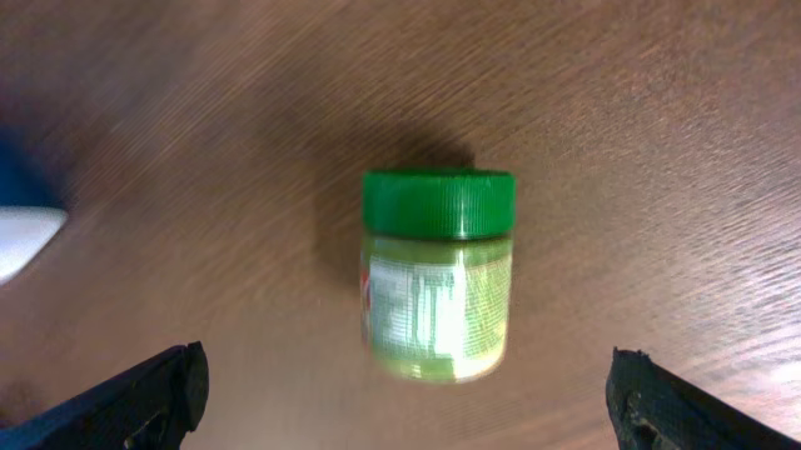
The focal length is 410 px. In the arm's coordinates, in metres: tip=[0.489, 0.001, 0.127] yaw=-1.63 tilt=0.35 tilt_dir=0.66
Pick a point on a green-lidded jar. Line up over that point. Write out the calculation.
Green-lidded jar: at (438, 211)
Where the gripper would land: (434, 290)
Offset right in the image ≈ 0.000 m
Offset up in the image ≈ 0.029 m
Image right, in the arm's axes = (cos(yaw), sin(yaw)) = (cos(-1.63), sin(-1.63)) = (-0.059, -0.998)
Image up, in the arm's axes = (-sin(yaw), cos(yaw)) = (0.998, -0.059)
Move = offset right × image right + offset up × image up = 0.000 × (-0.059, -0.998) + 0.029 × (0.998, -0.059) = (0.029, -0.002) m
New position = tip + move = (0.489, 0.001) + (0.029, -0.002) = (0.518, -0.001) m
Length of the move = √(0.029² + (-0.002)²) = 0.029 m
Lined up to begin with (within 0.02 m)? 0.029 ≥ 0.02, so no
